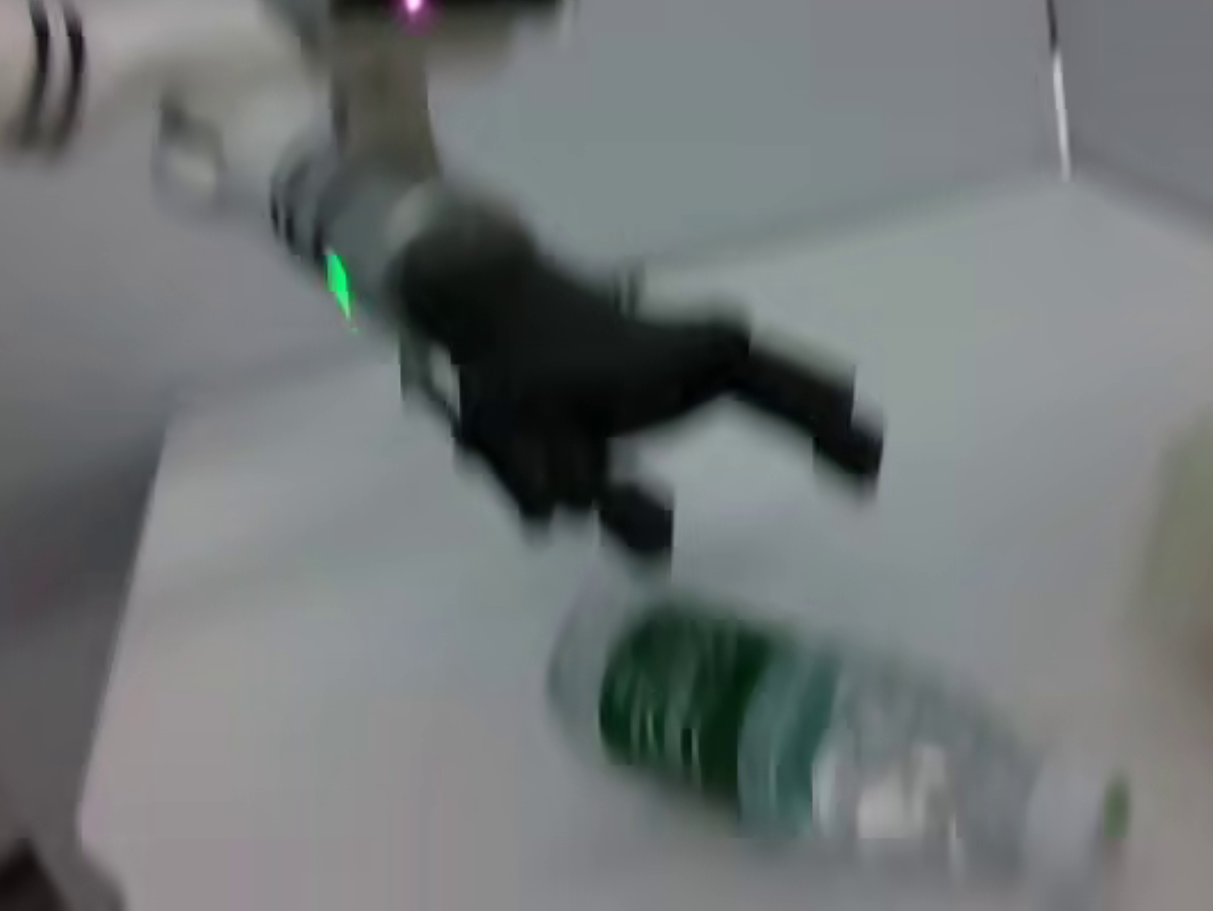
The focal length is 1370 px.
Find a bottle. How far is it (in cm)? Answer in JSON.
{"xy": [859, 752], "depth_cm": 37.1}
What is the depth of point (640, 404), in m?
0.40
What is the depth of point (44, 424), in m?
0.84
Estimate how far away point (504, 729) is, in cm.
48.9
